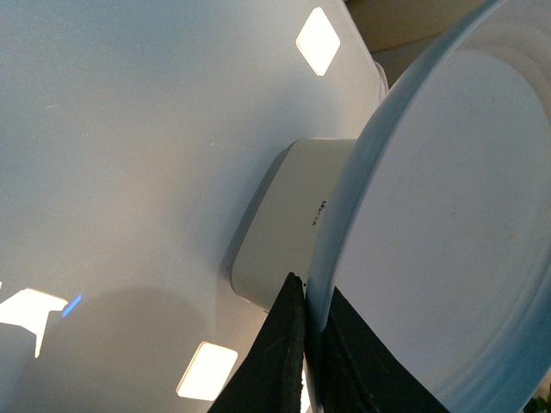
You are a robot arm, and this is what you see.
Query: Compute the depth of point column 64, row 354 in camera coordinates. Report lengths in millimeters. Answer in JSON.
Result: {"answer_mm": 338}
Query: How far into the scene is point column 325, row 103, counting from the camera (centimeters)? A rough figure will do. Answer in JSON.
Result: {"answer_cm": 57}
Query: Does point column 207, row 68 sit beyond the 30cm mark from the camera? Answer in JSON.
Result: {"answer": true}
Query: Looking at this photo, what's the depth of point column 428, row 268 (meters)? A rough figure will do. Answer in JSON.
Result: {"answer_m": 0.15}
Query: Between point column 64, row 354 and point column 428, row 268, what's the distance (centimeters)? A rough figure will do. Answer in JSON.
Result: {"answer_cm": 36}
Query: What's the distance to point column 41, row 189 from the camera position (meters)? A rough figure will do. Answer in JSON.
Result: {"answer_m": 0.31}
